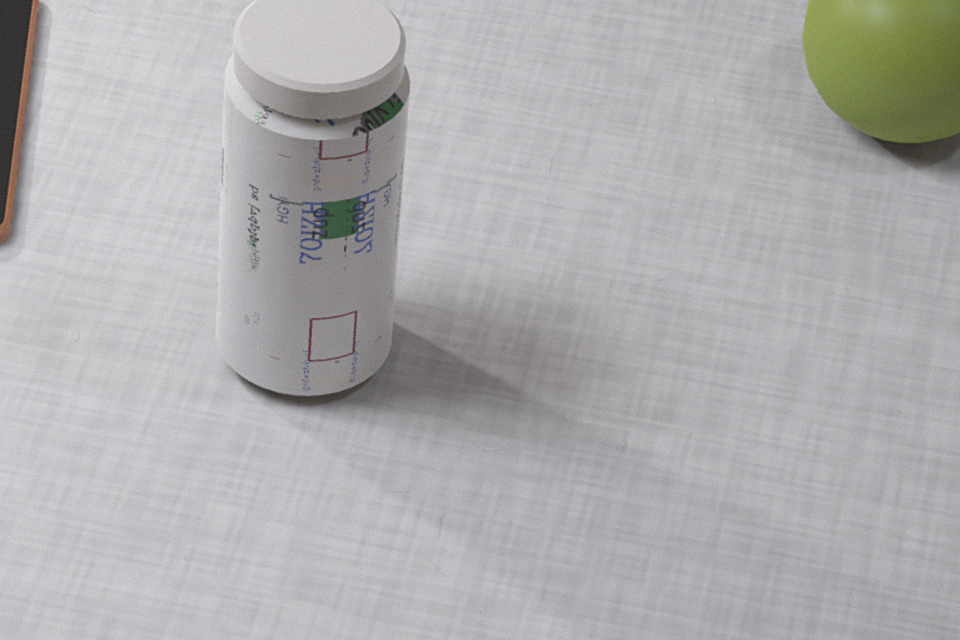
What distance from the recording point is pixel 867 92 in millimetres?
1447

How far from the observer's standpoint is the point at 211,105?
147.5 centimetres

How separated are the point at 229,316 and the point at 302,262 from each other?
4.8cm

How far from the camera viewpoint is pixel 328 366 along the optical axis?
1.345 metres

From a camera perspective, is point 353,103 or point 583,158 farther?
point 583,158

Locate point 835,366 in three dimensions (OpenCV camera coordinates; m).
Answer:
(0.127, 0.017, 1.391)

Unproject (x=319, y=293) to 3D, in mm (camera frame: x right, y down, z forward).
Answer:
(-54, -9, 1321)

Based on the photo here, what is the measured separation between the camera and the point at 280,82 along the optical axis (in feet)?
4.154

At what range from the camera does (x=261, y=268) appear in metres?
1.319

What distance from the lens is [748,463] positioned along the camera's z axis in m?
1.352

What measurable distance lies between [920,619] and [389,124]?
0.794 feet

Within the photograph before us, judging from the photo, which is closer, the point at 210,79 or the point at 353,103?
the point at 353,103

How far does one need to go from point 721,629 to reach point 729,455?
0.083 meters

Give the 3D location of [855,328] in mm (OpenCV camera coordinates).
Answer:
(135, 3, 1407)

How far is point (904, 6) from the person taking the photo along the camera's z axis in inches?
56.55

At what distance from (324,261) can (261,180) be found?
1.50 inches

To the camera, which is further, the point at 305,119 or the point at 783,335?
the point at 783,335

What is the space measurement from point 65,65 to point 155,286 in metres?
0.130

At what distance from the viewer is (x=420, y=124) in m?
1.475

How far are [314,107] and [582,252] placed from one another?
188 mm

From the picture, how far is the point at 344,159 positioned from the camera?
1.283 metres
